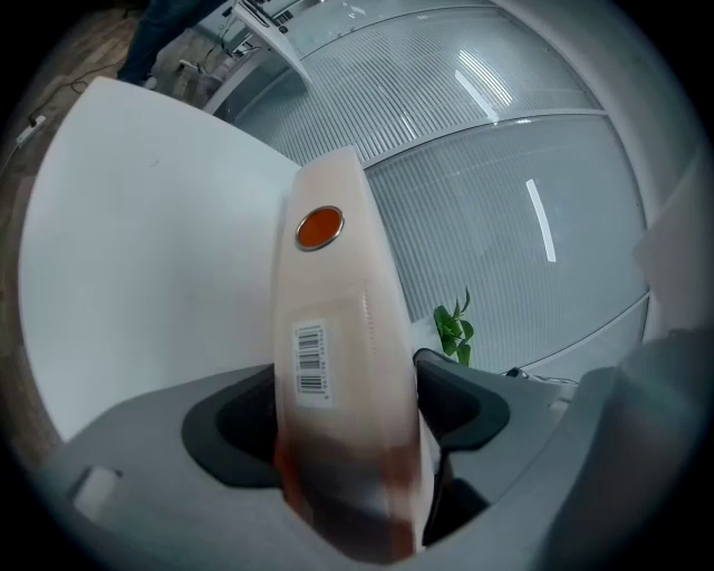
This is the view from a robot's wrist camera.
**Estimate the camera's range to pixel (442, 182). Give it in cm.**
55.3

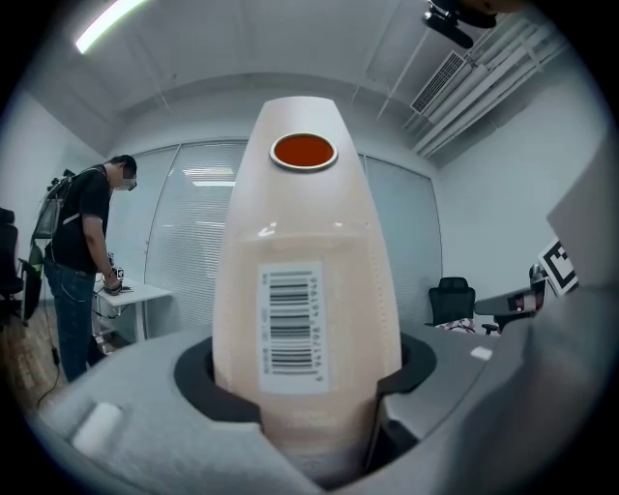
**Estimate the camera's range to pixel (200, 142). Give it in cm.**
125.3

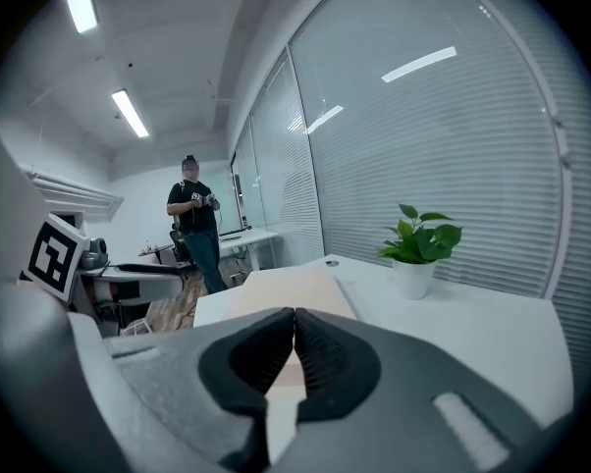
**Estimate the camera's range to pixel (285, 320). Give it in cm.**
9.5

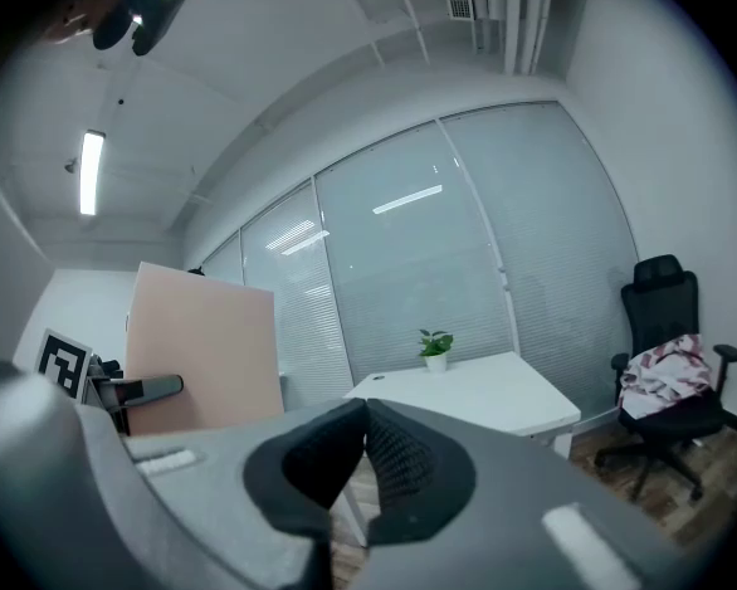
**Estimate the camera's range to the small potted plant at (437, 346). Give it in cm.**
84.5

